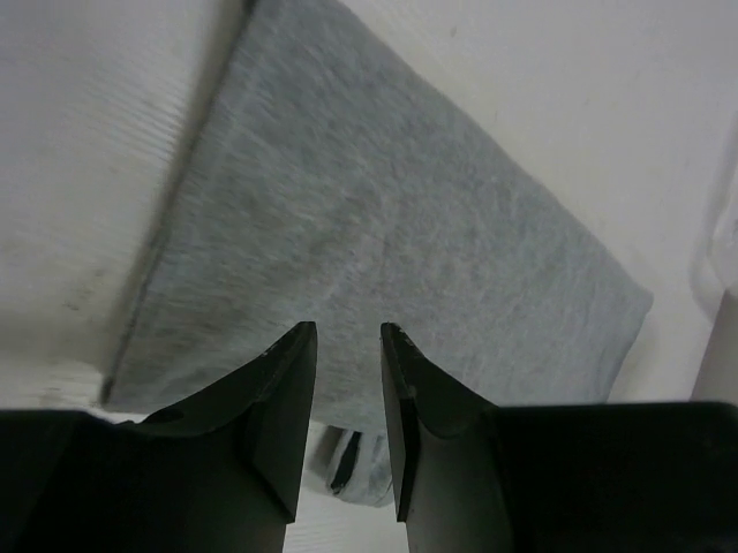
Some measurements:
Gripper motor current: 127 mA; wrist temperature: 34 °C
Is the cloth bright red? No, it's grey.
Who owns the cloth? Can't tell from the photo.
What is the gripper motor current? The gripper motor current is 127 mA.
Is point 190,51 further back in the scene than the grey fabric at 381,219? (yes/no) no
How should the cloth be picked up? Pinch a raised fold or edge gently.
